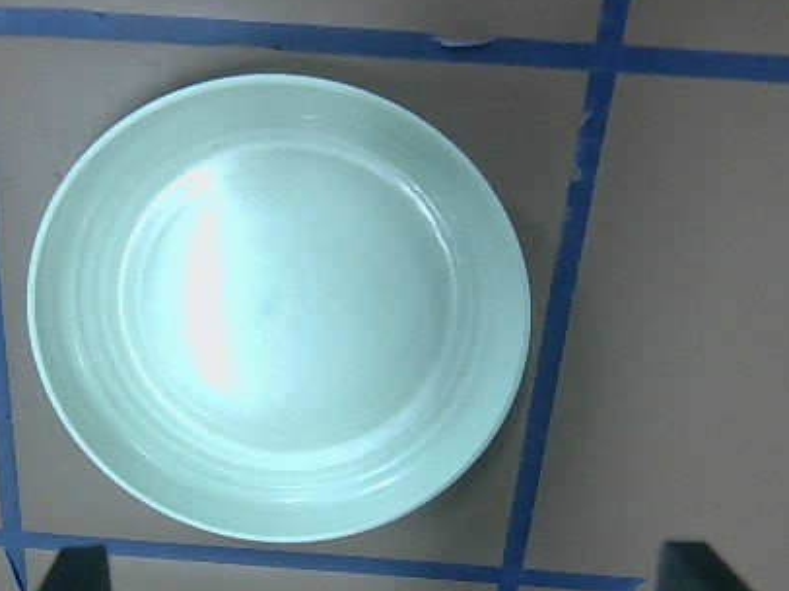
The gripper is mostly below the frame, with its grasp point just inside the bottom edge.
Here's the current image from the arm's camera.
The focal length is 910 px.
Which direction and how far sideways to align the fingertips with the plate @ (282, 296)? About 0.030 m left.
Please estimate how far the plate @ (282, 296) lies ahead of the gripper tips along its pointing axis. It's 0.219 m.
